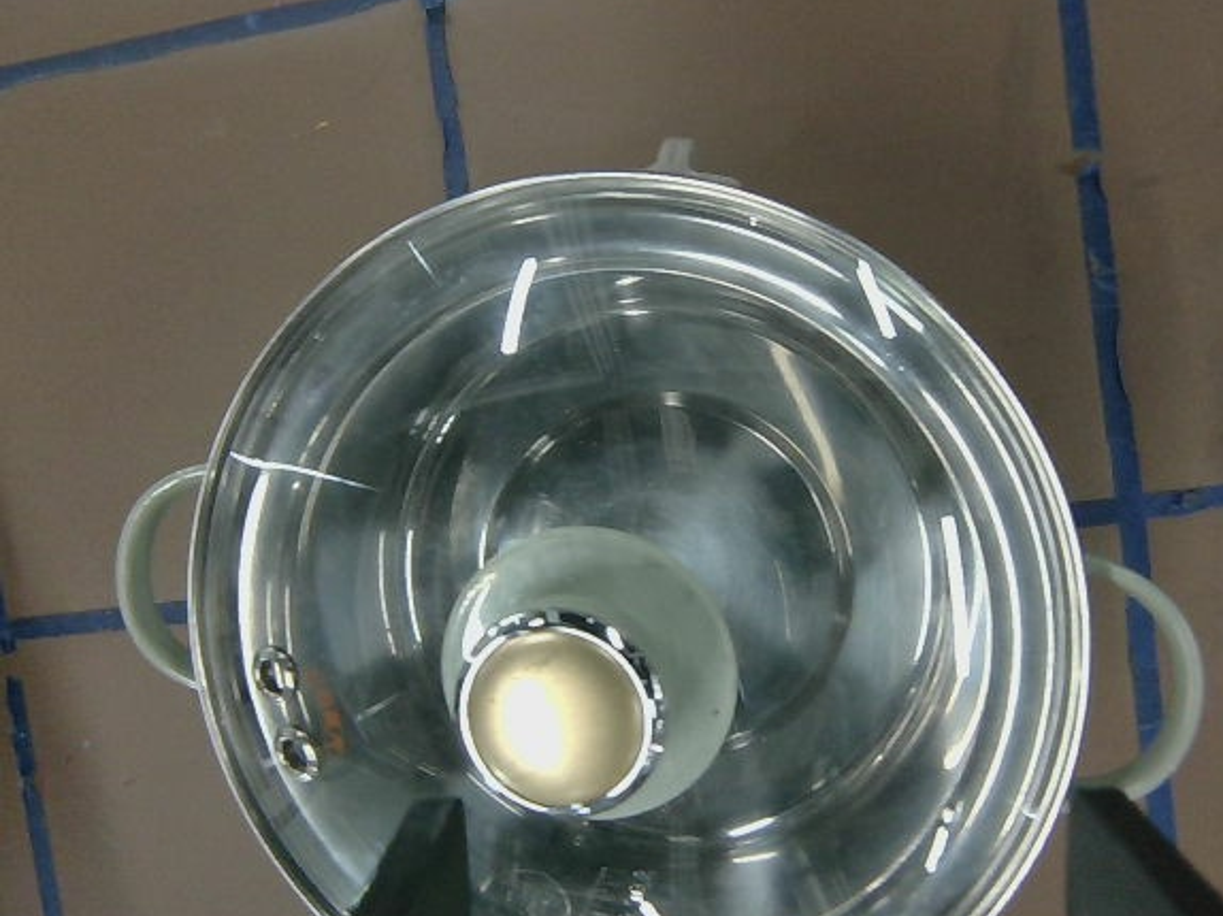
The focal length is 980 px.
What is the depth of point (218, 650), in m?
0.28
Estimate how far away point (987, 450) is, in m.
0.25
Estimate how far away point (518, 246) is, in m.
0.27
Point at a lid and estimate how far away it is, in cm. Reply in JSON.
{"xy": [891, 761], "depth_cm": 31.0}
